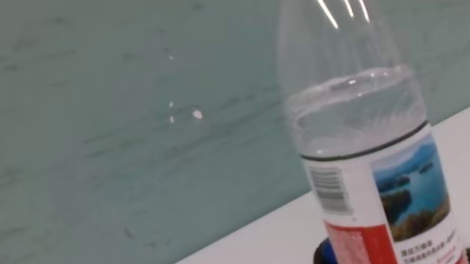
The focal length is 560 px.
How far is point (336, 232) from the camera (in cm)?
28.3
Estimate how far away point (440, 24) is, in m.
0.666
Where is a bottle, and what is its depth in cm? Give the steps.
Location: (355, 109)
Opposite edges: (303, 162), (429, 124)
Size in pixels = √((429 − 303)² + (162 − 124)²) = 132 px
Actual size ≈ 6.0 cm
Distance = focal length × actual size ÷ size in pixels = 560 × 6.0 ÷ 132 = 25.5 cm
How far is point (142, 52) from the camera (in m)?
0.510
